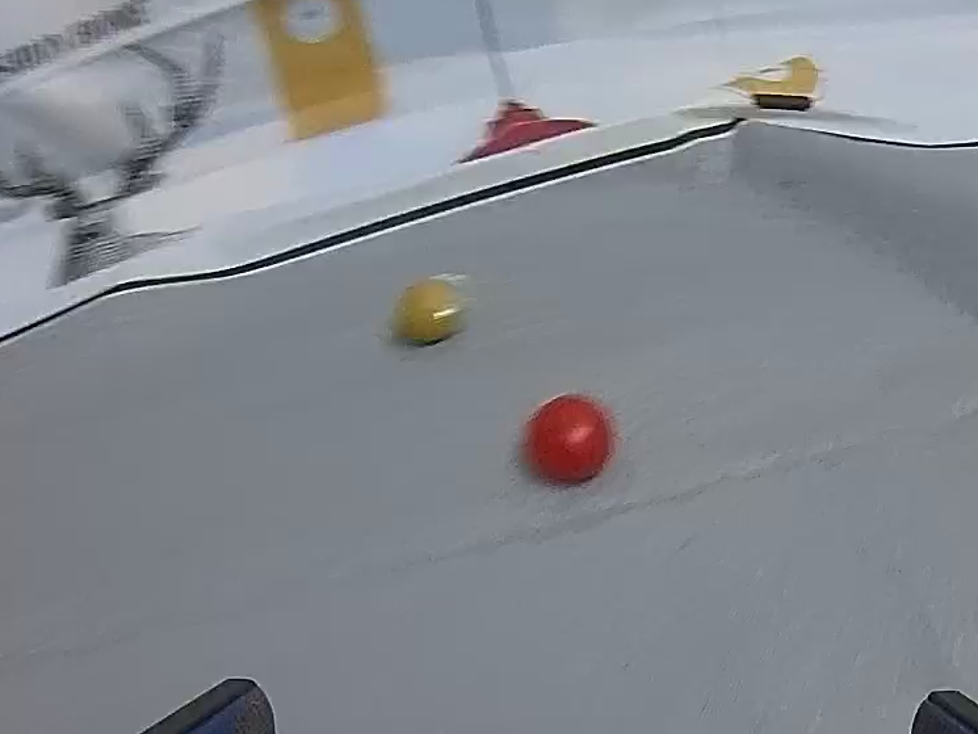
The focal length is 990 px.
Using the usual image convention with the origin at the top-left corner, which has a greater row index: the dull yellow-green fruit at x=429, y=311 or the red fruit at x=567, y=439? The red fruit.
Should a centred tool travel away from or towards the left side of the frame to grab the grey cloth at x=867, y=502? Away from.
